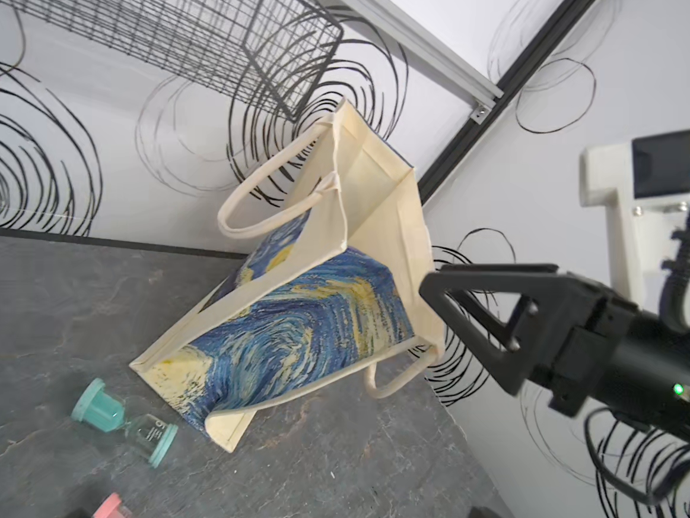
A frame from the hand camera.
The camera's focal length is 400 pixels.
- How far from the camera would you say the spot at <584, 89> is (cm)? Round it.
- around 75 cm
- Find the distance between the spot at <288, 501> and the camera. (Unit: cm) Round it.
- around 45 cm
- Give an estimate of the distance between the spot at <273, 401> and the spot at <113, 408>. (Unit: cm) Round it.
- around 17 cm
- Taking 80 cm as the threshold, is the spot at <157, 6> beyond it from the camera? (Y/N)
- N
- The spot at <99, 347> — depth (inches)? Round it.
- around 17 in
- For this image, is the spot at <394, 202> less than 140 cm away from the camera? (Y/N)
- Y
